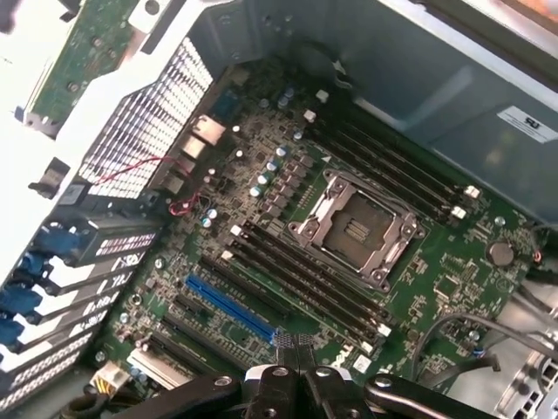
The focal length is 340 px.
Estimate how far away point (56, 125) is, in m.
0.286
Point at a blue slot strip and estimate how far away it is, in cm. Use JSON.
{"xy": [212, 294], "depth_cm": 29.7}
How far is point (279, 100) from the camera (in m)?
0.300
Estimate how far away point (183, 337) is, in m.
0.302
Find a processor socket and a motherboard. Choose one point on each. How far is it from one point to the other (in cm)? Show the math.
Processor socket: pixel (359, 229), depth ~ 30.0 cm
Motherboard: pixel (324, 229), depth ~ 29.5 cm
Gap in the image plane ~ 3.1 cm
Depth gap = 30.0 - 29.5 = 0.5 cm
Distance = sqrt(gap in the image plane**2 + depth gap**2) = sqrt(3.1**2 + 0.5**2) = 3.1 cm
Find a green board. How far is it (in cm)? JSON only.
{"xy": [442, 275], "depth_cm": 29.9}
